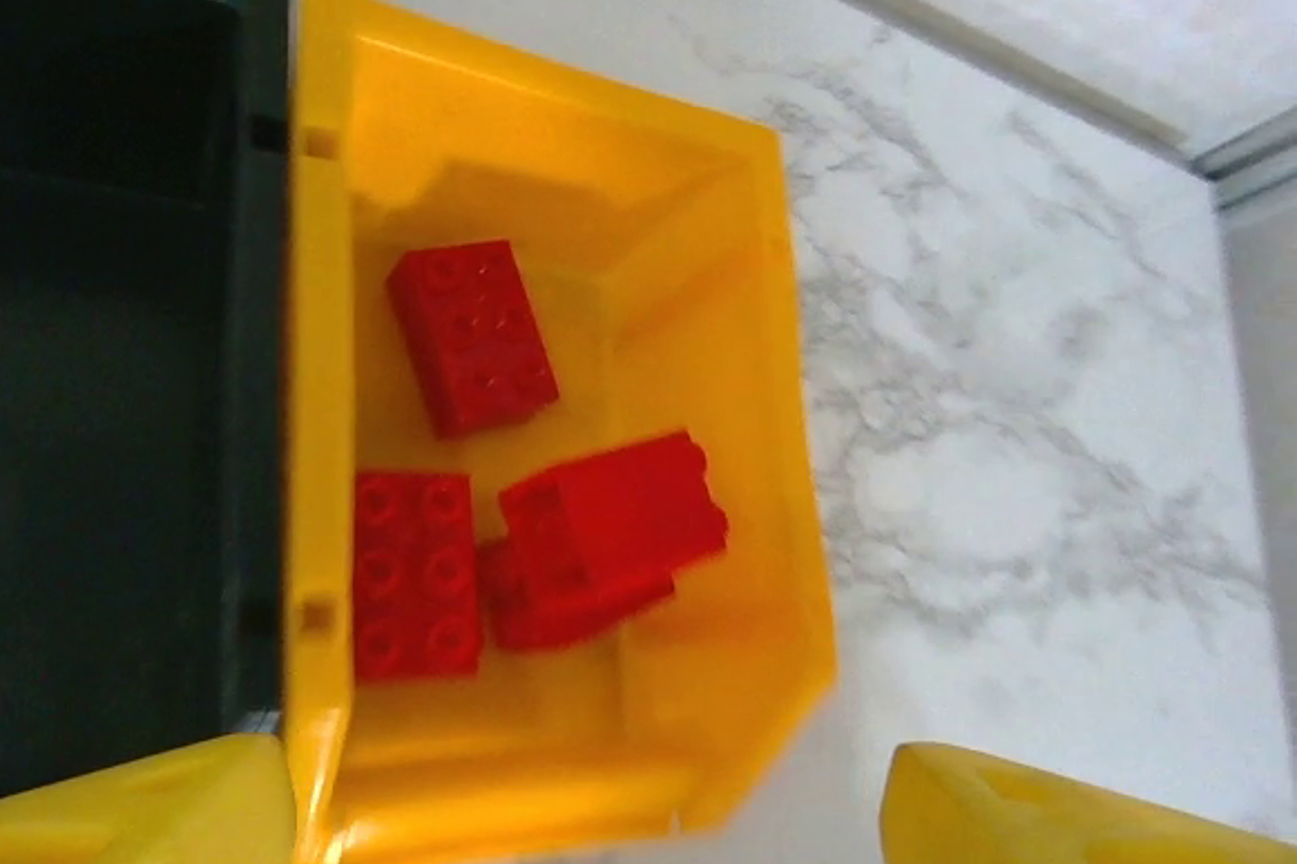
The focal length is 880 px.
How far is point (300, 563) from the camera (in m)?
0.15
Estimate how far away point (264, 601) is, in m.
0.15
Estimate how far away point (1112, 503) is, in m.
0.39
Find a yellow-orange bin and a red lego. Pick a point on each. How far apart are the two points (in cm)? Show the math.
Yellow-orange bin: pixel (436, 137), depth: about 20.3 cm
Red lego: pixel (460, 300), depth: about 23.6 cm
Gap in the image plane: about 3.0 cm
Depth gap = 23.6 - 20.3 = 3.3 cm
Straight-line distance = sqrt(gap in the image plane^2 + depth gap^2) = sqrt(3.0^2 + 3.3^2) = 4.5 cm
